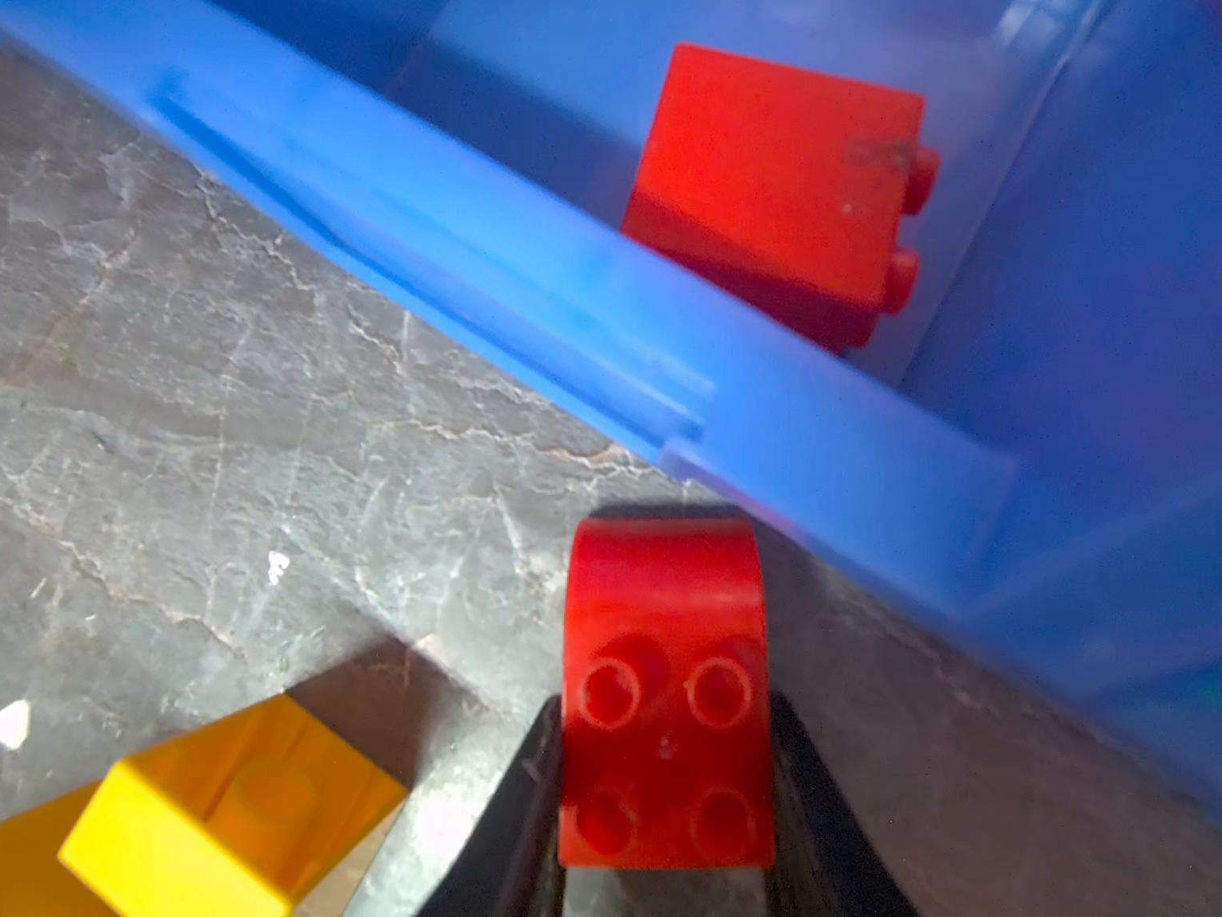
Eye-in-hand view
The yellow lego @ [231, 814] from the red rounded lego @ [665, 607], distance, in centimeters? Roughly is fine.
The distance is about 7 cm.
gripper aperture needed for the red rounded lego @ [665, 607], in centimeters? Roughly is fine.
3 cm or so.
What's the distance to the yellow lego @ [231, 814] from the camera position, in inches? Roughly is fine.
3 in or so.
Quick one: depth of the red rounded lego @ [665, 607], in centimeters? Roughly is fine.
Estimated at 8 cm.
